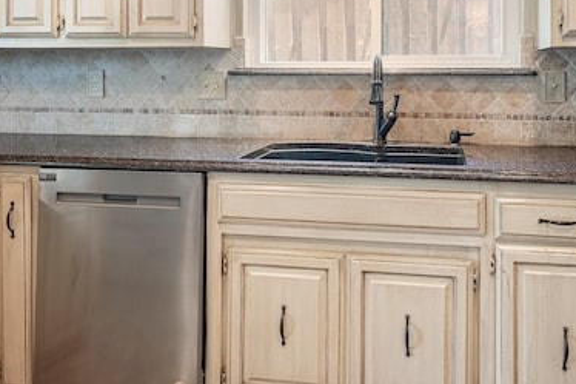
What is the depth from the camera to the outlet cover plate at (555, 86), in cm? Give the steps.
Opposite edges: (554, 70), (554, 103)
Real size across the view ≈ 12.8 cm
Apparent size = 103 - 70 = 33 px
Focal length ≈ 700 px
Distance from the camera = focal length × real size / apparent size = 700 × 12.8 / 33 = 271.5 cm
